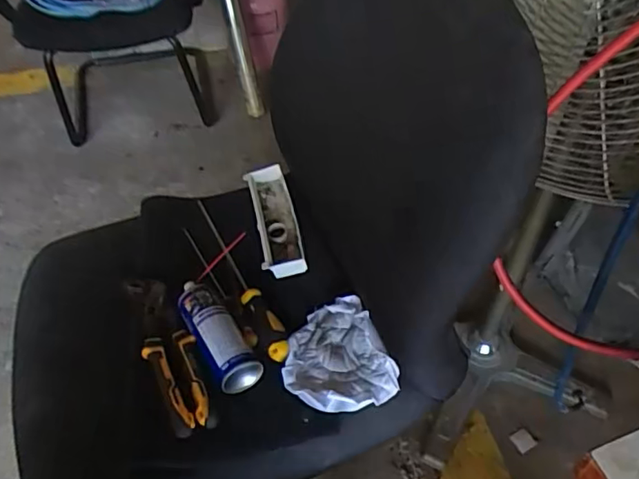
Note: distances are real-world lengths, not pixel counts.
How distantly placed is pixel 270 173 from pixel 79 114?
1.333 metres

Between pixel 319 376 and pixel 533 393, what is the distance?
71.5 centimetres

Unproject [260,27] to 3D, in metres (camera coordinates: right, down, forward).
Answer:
(-0.202, -0.737, 1.955)

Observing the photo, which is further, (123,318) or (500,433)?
(500,433)

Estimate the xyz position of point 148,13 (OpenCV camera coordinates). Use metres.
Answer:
(-0.454, -0.603, 1.521)

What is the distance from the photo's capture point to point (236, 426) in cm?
61.8

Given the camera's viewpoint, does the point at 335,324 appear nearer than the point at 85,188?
Yes

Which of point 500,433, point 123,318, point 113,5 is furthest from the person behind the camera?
point 113,5

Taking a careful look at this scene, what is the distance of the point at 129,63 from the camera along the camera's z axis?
199.9 cm

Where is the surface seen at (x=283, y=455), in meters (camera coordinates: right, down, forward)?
(-0.040, 0.241, 0.605)

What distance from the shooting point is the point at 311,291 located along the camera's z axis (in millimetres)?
760

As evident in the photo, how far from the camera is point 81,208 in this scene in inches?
64.79

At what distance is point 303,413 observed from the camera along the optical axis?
63.3 cm

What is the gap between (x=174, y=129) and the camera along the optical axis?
184.8cm

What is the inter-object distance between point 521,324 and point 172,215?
0.866 metres

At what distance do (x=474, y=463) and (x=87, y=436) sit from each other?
2.554 feet

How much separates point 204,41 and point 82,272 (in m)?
1.499

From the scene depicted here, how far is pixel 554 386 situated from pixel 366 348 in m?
0.708

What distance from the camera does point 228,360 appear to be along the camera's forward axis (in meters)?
0.641

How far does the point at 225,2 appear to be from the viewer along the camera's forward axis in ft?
5.450

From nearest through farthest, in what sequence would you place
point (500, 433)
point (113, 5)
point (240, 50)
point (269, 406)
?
point (269, 406), point (500, 433), point (113, 5), point (240, 50)

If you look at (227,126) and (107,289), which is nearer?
(107,289)

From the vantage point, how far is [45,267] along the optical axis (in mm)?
832
